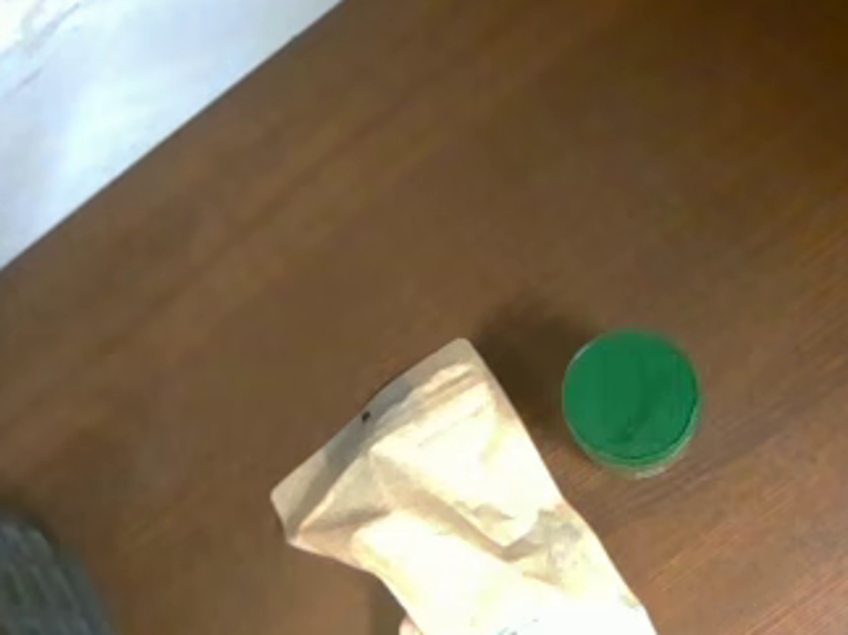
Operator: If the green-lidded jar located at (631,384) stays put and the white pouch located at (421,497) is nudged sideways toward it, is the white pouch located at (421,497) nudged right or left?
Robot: Right.
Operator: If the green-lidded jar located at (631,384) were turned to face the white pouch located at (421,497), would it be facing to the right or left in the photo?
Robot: Left.
